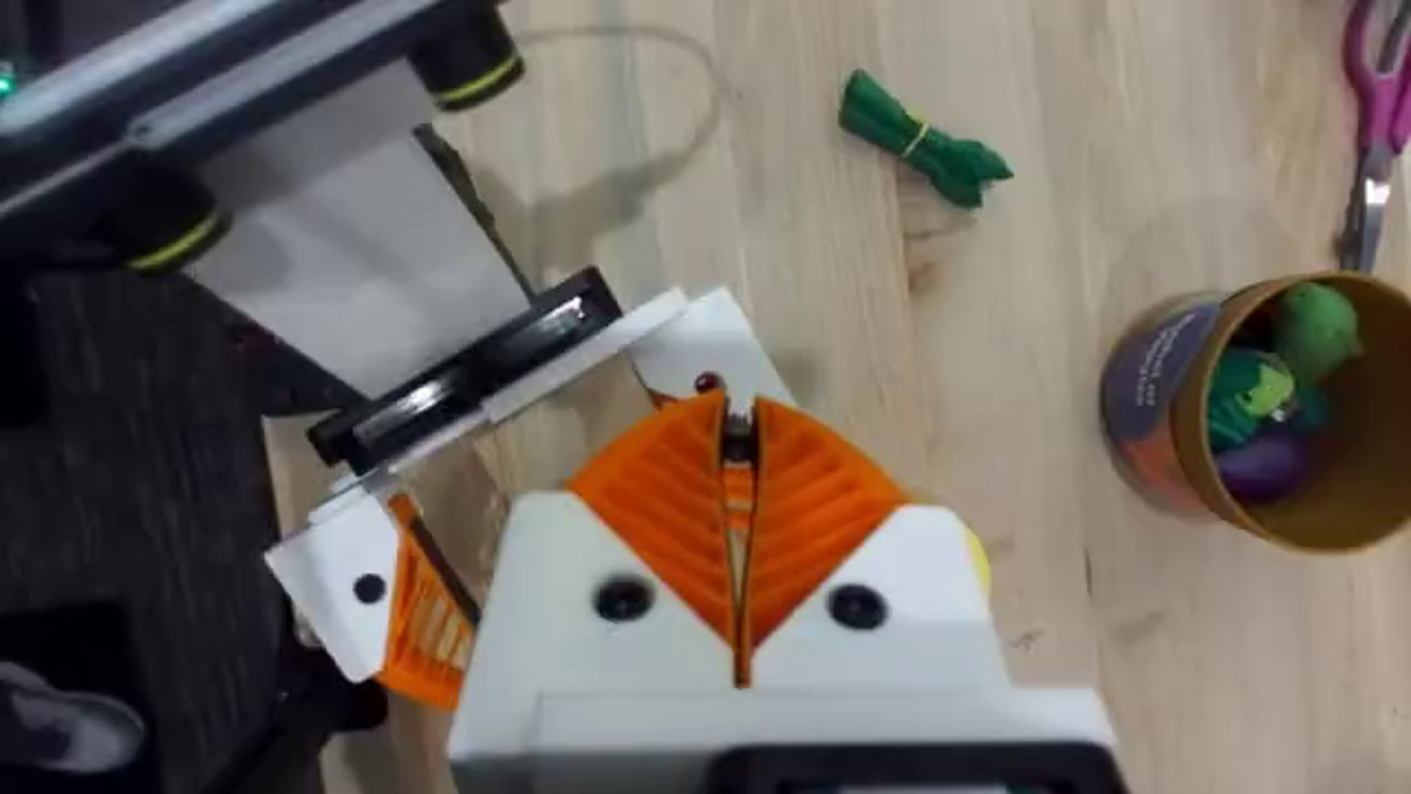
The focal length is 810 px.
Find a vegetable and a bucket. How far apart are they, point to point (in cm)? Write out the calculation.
Vegetable: at (924, 137), depth: about 43.6 cm
Bucket: at (1167, 393), depth: about 40.8 cm
Difference in the image plane: about 18.0 cm
Depth difference = 43.6 - 40.8 = 2.8 cm
Distance = sqrt(difference in the image plane^2 + depth difference^2) = sqrt(18.0^2 + 2.8^2) = 18.2 cm
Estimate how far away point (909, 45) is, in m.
0.457
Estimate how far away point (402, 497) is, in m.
0.275
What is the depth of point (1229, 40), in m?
0.480
